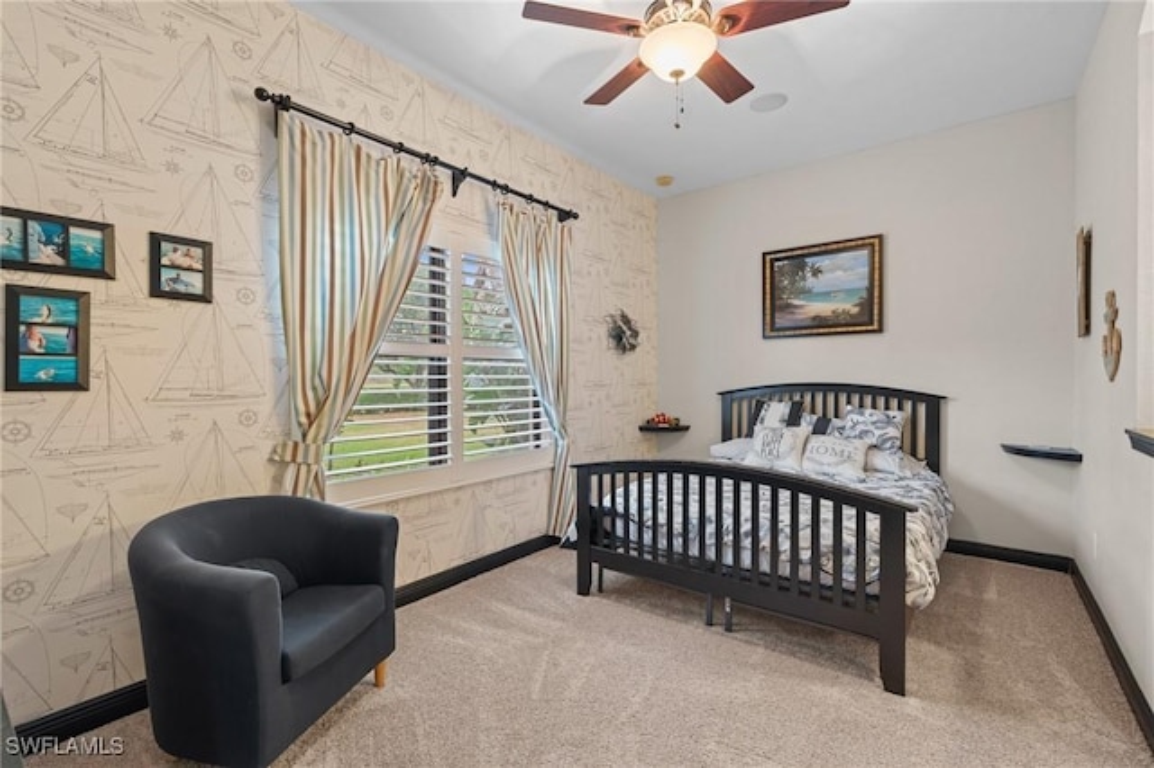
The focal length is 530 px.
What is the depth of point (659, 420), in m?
5.215
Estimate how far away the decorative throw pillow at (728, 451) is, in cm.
434.0
